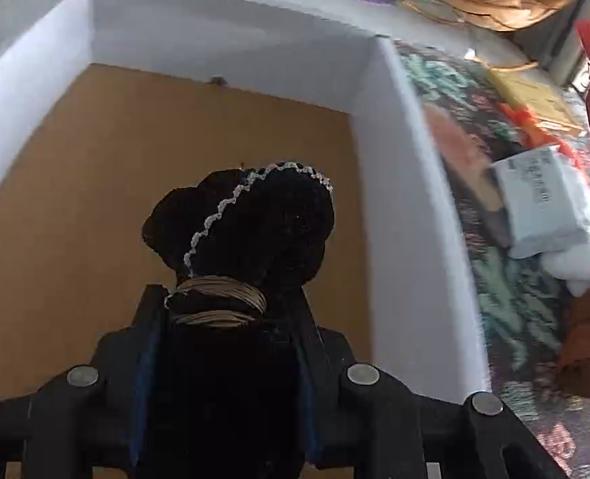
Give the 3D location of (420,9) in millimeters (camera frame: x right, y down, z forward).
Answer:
(783, -1291, 2094)

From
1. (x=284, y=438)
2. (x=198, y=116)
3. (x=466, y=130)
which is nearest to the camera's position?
(x=284, y=438)

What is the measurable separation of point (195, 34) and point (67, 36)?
0.12 m

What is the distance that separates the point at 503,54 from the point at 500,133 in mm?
2146

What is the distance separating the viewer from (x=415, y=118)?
0.28 meters

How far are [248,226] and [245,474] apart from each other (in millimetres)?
70

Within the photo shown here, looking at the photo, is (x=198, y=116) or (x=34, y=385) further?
(x=198, y=116)

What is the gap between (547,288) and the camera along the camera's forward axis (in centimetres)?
36.9

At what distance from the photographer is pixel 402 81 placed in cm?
31.5

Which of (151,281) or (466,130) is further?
(466,130)

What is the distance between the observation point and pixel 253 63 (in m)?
0.38

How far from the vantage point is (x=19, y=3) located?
1.43 m

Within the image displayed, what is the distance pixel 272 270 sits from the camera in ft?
0.40

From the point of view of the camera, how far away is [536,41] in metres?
2.26

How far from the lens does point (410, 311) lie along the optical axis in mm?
236

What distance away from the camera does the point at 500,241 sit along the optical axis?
389mm

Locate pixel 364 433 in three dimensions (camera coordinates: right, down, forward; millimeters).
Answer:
(14, 36, 72)

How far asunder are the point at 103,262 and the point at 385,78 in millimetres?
266

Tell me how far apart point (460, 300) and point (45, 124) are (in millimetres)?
351

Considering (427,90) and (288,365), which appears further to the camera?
(427,90)

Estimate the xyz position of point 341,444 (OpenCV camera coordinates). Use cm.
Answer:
(1.0, 3.8, 7.1)

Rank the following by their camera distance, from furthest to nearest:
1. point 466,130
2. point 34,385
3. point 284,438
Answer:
point 466,130 > point 34,385 > point 284,438

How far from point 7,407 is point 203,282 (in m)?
0.06
